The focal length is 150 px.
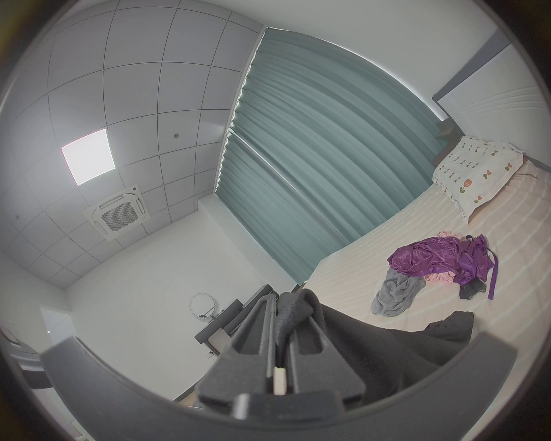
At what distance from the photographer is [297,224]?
2302mm

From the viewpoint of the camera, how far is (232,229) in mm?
3131

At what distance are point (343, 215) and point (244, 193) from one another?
1.793 metres

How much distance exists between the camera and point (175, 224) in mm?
2991

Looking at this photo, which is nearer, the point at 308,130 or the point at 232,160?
the point at 308,130

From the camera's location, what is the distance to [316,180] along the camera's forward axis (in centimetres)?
176.7

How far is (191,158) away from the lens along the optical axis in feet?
7.109

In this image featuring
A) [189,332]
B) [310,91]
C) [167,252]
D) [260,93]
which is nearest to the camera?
[310,91]

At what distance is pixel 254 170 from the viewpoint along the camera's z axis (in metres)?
2.327

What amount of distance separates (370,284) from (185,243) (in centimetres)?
328.8

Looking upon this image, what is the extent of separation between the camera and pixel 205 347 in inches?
79.07

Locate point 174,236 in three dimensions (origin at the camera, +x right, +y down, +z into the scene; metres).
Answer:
(-2.186, 0.344, 2.850)

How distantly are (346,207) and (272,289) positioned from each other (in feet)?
6.798

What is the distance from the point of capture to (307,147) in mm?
1629

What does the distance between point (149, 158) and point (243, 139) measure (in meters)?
1.430

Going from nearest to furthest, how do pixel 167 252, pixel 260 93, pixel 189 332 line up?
pixel 260 93
pixel 189 332
pixel 167 252

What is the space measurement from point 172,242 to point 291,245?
2494mm

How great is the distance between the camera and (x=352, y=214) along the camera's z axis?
1.667m

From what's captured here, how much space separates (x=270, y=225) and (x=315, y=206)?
3.315 ft

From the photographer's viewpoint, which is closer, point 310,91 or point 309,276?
point 310,91

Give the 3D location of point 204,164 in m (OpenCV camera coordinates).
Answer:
(-1.311, -1.047, 2.501)

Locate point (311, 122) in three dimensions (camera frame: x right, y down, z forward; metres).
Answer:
(0.411, -1.096, 1.454)

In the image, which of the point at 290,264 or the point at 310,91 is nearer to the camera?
the point at 310,91
